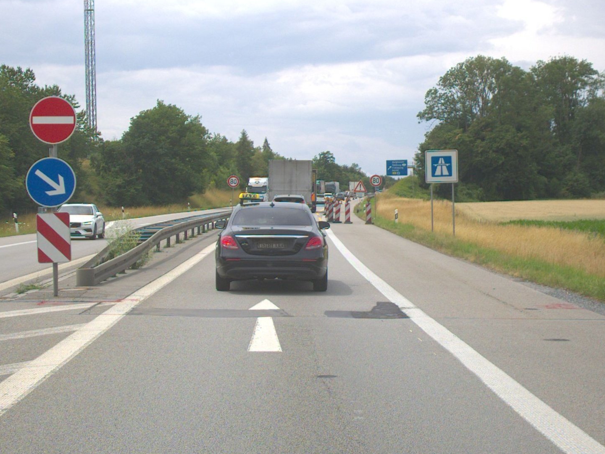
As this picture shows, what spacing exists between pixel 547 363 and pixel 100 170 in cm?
995

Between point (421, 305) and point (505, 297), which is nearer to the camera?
point (421, 305)

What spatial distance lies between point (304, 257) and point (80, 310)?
3942mm

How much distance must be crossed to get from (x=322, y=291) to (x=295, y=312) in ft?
15.0

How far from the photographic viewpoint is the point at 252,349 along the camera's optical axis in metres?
14.8

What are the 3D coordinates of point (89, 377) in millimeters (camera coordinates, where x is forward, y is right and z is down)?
(12339, -1830, 1281)

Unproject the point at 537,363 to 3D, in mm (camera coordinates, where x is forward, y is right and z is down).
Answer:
(13878, 2255, 1302)

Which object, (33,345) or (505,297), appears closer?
(33,345)

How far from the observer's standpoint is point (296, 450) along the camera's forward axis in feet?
28.9

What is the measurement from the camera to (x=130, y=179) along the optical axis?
22.2m

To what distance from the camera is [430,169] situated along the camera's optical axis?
185ft

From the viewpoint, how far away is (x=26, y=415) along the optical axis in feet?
32.9

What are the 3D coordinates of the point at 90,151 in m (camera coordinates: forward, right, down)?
(22.01, -3.25, -1.15)

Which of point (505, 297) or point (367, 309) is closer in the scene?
point (367, 309)

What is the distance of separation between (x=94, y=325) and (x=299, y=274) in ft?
17.6

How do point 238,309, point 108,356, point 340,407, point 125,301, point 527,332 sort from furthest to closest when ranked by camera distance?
point 125,301 > point 238,309 > point 527,332 > point 108,356 > point 340,407

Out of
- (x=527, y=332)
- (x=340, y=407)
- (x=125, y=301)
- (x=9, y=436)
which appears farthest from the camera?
(x=125, y=301)

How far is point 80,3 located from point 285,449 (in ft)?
47.3

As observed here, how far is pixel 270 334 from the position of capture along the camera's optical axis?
1639 centimetres

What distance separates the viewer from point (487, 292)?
2459 centimetres

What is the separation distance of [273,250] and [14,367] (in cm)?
960

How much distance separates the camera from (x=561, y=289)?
83.5ft

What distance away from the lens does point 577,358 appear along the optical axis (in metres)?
14.3
